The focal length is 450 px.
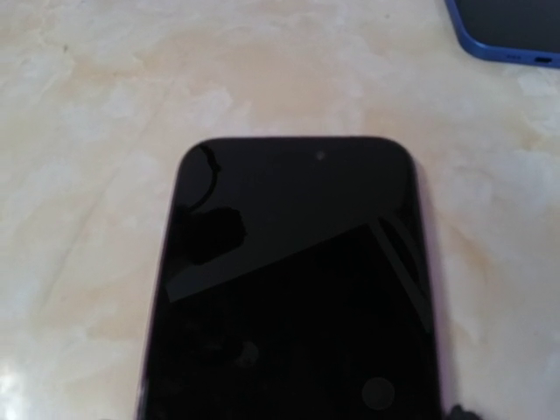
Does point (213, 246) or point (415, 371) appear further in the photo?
point (213, 246)

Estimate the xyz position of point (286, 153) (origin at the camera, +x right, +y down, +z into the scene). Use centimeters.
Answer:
(0.3, -1.7, 12.9)

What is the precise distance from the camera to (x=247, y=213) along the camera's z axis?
0.119m

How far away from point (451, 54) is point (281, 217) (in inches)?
4.48

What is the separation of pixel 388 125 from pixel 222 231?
0.240 ft

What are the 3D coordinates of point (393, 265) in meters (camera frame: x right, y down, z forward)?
(0.029, 0.014, 0.108)

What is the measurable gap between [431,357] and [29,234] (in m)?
0.122

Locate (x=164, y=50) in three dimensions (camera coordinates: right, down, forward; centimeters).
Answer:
(-4.6, -6.7, 17.8)

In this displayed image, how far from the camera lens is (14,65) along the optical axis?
0.178 meters

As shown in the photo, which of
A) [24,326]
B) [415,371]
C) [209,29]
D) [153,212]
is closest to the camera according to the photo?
[415,371]

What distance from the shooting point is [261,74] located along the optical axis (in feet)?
0.550

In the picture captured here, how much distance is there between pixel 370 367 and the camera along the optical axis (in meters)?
0.095

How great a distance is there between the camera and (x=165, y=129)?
153mm

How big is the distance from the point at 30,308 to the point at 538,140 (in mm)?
178

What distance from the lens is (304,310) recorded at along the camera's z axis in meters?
0.103

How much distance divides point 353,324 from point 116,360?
0.062m

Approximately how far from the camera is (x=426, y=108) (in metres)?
0.157

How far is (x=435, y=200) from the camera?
13.5 cm

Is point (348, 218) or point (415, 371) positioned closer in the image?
point (415, 371)

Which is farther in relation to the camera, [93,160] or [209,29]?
[209,29]

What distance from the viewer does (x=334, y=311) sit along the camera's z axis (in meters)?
0.103

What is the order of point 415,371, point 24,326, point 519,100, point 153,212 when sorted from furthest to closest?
point 519,100
point 153,212
point 24,326
point 415,371

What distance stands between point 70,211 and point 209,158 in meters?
0.049
